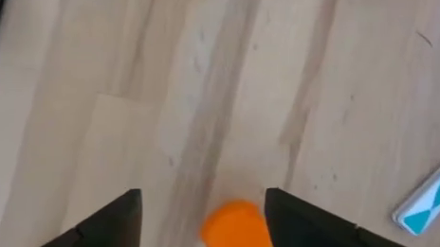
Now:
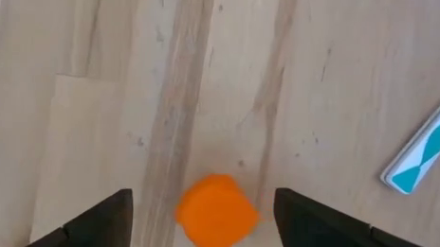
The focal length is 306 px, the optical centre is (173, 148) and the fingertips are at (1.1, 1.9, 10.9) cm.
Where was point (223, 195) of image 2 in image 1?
[248, 220]
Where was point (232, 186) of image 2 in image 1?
[254, 213]
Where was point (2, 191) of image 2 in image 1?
[36, 194]
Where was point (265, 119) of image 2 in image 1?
[289, 152]
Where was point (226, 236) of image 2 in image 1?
out of view
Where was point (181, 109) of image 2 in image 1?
[212, 134]
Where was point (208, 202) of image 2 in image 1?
[233, 226]
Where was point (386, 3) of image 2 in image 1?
[407, 59]
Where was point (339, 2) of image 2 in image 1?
[364, 55]
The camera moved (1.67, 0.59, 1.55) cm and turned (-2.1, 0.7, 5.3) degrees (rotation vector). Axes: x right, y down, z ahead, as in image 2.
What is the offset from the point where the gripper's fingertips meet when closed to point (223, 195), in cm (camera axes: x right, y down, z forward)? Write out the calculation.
Match in image 1: (248, 220)
Lens distortion: small
Corrected for the turn = (248, 220) rotated by (2.1, -0.7, -5.3) degrees = (249, 201)
Parallax in x = 249 − 223 = 26 px
Pixels from centre = 249 − 173 = 76 px
Depth = (focal length × move right − pixels from centre × move ahead) ÷ parallax = (306 × 1.67 − 76 × 1.55) ÷ 26 = (511.02 − 117.8) ÷ 26 = 393.22 ÷ 26 = 15.1 cm
Right of the camera = (x − centre x) × depth ÷ focal length = (223 − 173) × 15.1 ÷ 306 = 2.5 cm
Down from the camera = (y − centre y) × depth ÷ focal length = (195 − 148) × 15.1 ÷ 306 = 2.3 cm
Offset = (right, down, depth) − fingertips = (2.5, 2.3, 15.1) − (1.1, 1.9, 10.9) = (1.4, 0.4, 4.2) cm
Between the fingers? no
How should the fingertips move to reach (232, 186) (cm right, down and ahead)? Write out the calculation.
Match in image 1: (254, 213)
Lens distortion: small
Corrected for the turn = (254, 213) rotated by (2.1, -0.7, -5.3) degrees = (255, 194)
Parallax in x = 255 − 232 = 23 px
Pixels from centre = 255 − 173 = 82 px
Depth = (focal length × move right − pixels from centre × move ahead) ÷ parallax = (306 × 1.67 − 82 × 1.55) ÷ 23 = (511.02 − 127.1) ÷ 23 = 383.92 ÷ 23 = 16.7 cm
Right of the camera = (x − centre x) × depth ÷ focal length = (232 − 173) × 16.7 ÷ 306 = 3.2 cm
Down from the camera = (y − centre y) × depth ÷ focal length = (186 − 148) × 16.7 ÷ 306 = 2.1 cm
Offset = (right, down, depth) − fingertips = (3.2, 2.1, 16.7) − (1.1, 1.9, 10.9) = (2.1, 0.2, 5.8) cm
Between the fingers? no
